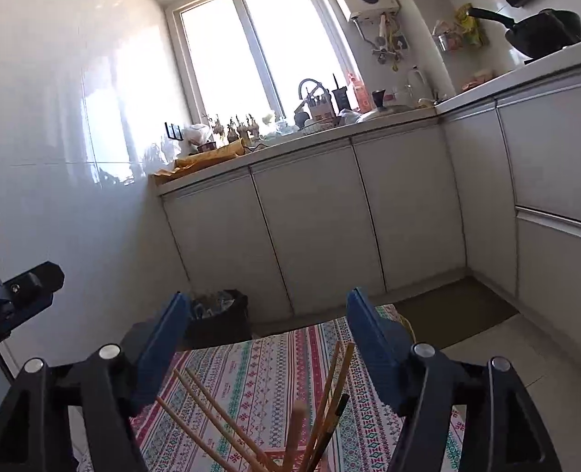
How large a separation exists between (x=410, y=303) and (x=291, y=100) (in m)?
1.35

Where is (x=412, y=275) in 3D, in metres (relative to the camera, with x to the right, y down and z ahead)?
(0.524, 0.173, 1.140)

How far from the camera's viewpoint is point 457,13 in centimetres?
101.3

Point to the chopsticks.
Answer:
(227, 420)

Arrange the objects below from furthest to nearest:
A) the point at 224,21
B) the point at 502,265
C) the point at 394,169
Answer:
1. the point at 224,21
2. the point at 394,169
3. the point at 502,265

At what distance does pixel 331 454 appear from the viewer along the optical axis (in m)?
0.30

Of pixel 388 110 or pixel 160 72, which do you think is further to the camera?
pixel 160 72

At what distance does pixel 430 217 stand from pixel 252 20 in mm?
1695

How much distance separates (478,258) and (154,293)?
1.27 metres

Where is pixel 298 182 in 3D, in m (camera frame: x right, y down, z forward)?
(0.033, -0.204, 1.071)

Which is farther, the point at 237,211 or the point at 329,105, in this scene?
the point at 329,105

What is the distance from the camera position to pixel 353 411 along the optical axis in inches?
14.39

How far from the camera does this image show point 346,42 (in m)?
1.41

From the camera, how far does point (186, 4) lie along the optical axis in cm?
148.2

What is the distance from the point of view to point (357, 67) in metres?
1.46

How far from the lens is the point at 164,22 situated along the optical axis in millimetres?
1469

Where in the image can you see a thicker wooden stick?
[296,433]

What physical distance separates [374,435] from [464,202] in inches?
39.47

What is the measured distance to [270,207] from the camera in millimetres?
1097
